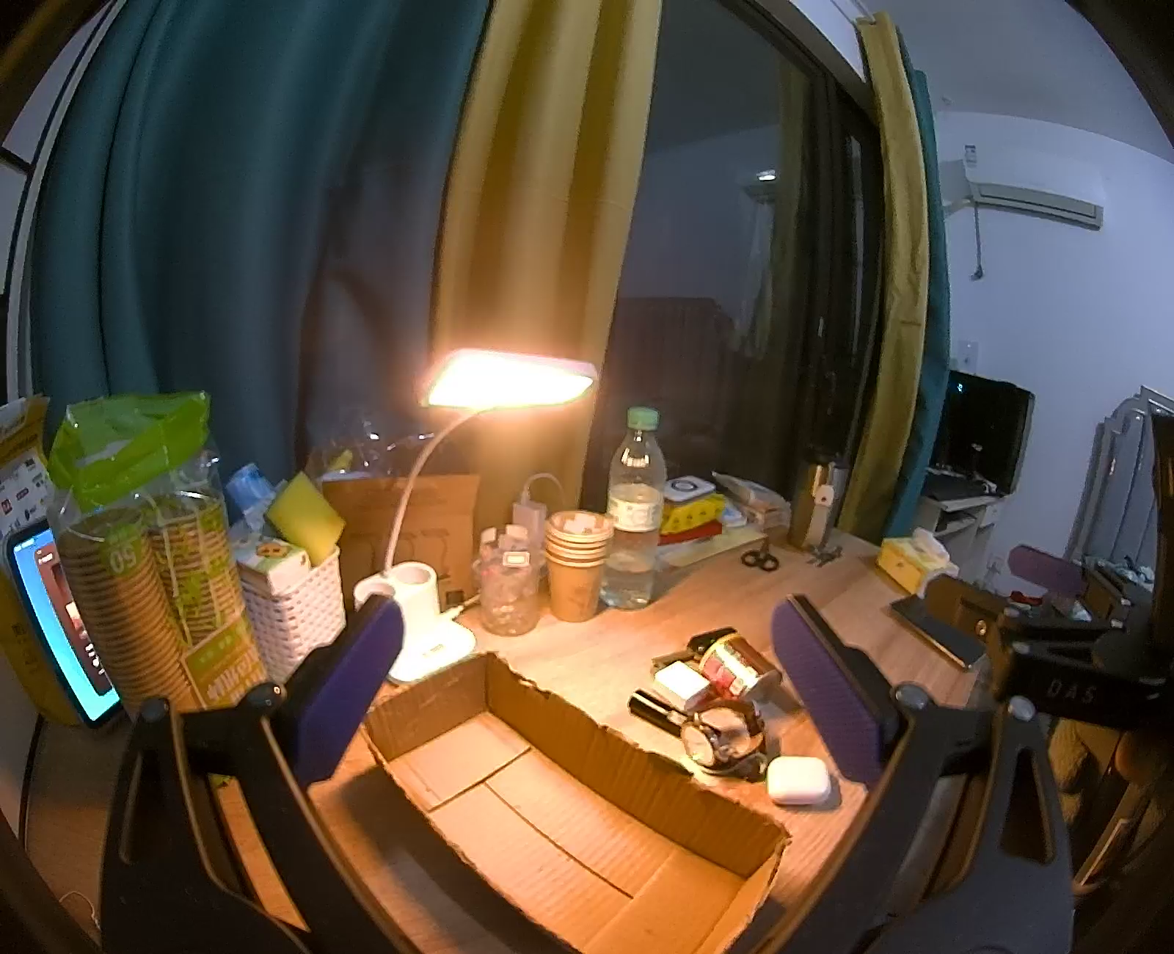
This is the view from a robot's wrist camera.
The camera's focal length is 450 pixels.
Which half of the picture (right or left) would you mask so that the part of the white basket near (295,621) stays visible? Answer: Right
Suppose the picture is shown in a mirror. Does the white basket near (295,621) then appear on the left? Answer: No
